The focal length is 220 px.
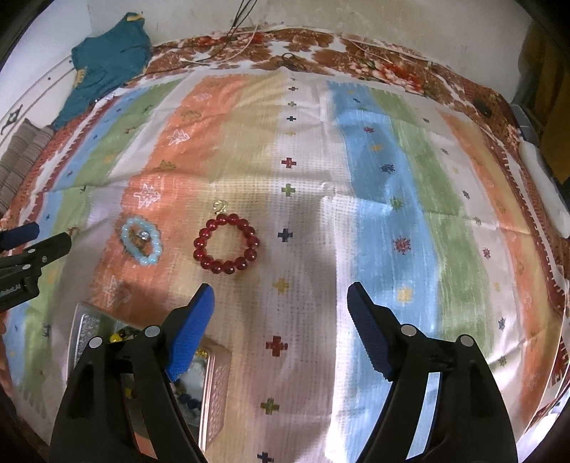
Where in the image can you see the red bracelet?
[227,248]

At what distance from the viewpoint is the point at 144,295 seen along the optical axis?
0.650 ft

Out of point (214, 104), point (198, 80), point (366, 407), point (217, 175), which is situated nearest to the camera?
point (366, 407)

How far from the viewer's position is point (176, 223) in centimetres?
24.2

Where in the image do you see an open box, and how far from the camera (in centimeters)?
[217, 388], 12.7 centimeters

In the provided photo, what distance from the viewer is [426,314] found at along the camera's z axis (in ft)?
0.65

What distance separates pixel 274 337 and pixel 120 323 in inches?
6.53

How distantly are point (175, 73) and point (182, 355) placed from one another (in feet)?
2.38

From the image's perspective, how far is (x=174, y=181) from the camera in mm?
262

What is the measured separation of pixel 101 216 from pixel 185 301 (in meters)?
0.19

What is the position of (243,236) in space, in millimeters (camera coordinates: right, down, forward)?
(-44, 4, 236)

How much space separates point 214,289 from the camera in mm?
208

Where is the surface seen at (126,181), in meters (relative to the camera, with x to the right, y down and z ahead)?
(-0.233, -0.077, 0.256)

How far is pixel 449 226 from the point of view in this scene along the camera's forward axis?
252mm

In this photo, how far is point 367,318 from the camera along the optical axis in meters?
0.09

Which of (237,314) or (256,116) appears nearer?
(237,314)

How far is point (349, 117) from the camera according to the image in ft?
1.17

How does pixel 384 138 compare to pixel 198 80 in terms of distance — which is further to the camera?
pixel 198 80

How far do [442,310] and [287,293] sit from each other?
190 mm
